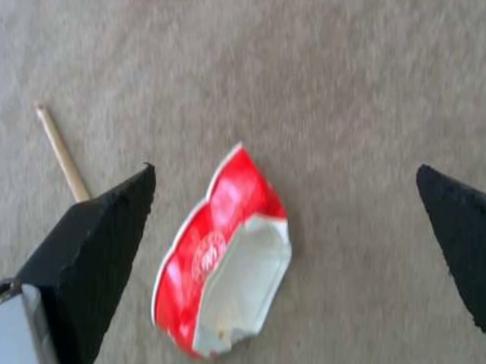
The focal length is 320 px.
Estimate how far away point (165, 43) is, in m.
0.46
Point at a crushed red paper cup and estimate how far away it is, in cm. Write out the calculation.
Location: (221, 252)
Edge pixels: (179, 230), (280, 283)
Apparent size = √((280 − 179)² + (283 − 230)²) = 114 px
Real size ≈ 11.2 cm
Distance from the camera = focal length × real size ÷ apparent size = 320 × 11.2 ÷ 114 = 31.4 cm
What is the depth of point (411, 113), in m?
0.31
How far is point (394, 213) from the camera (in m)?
0.29
